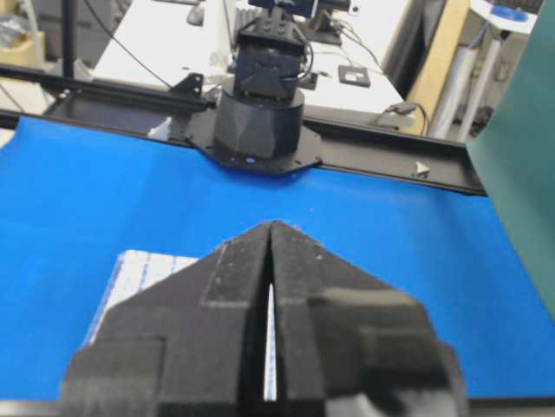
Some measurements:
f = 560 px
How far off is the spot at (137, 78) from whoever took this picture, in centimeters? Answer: Around 104.6 centimeters.
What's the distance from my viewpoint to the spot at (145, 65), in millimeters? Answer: About 1096 millimeters.
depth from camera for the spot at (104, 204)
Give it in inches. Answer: Maybe 26.0 inches.
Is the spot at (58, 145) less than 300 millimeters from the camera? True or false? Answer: False.
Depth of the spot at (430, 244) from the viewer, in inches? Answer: The spot at (430, 244) sits about 27.5 inches away.
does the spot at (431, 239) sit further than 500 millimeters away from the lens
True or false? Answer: True.
